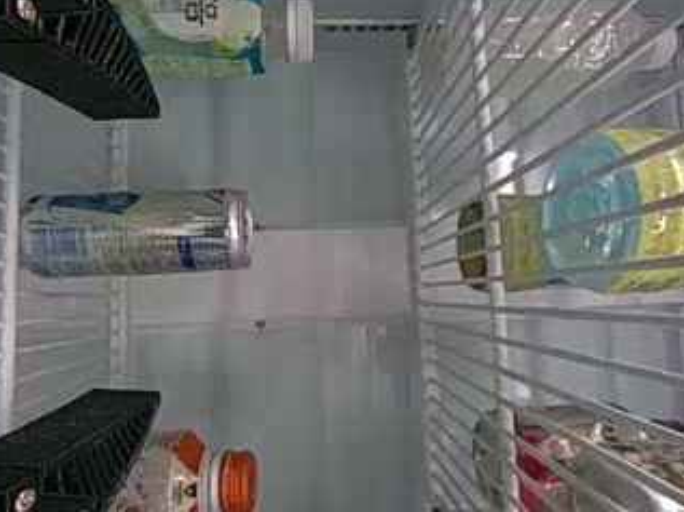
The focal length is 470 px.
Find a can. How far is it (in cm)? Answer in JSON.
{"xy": [139, 234], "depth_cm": 27.4}
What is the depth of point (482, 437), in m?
0.31
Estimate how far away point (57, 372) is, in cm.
33.5
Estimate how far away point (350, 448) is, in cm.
43.3
